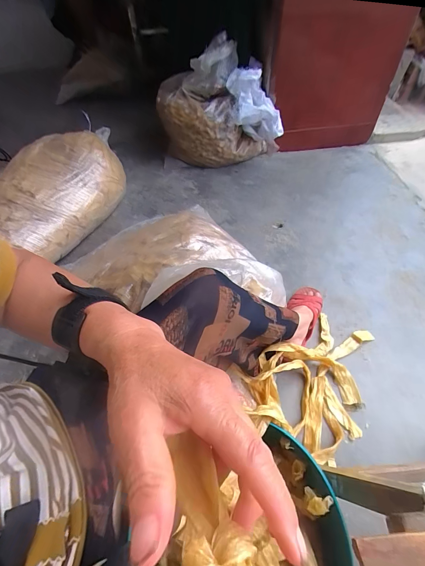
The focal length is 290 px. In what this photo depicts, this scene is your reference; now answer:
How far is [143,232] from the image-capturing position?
2.925ft

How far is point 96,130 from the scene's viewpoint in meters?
1.225

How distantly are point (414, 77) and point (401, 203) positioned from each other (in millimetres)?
1137

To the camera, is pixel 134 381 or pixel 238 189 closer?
pixel 134 381

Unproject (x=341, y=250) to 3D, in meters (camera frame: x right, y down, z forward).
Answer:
(0.434, -0.111, 0.958)

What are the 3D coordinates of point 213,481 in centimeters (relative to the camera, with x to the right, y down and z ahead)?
(0.0, 12.0, 17.2)

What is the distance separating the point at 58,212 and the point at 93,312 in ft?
2.676

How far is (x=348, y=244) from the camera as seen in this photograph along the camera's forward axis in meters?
0.975

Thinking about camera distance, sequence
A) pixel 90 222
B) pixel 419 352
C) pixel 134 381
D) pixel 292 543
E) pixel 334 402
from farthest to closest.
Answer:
pixel 90 222
pixel 419 352
pixel 334 402
pixel 134 381
pixel 292 543

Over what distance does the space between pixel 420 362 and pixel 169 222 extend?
788 millimetres

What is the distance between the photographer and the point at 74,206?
36.80 inches

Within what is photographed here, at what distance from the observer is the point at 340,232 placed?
3.298 feet

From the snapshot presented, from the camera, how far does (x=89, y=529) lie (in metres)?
0.266

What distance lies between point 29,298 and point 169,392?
0.180 metres

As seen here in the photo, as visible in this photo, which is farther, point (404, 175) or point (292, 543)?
point (404, 175)

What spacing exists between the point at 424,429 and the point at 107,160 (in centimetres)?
122.1

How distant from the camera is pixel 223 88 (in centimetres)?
114.7

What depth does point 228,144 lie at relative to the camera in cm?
123.0

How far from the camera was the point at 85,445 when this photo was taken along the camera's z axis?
32.6 centimetres

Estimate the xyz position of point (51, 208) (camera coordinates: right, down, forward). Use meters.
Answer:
(-0.502, -0.233, 0.889)

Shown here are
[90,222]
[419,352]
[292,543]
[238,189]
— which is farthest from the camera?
[238,189]

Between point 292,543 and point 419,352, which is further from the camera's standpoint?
point 419,352

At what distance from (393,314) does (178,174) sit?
1006 mm
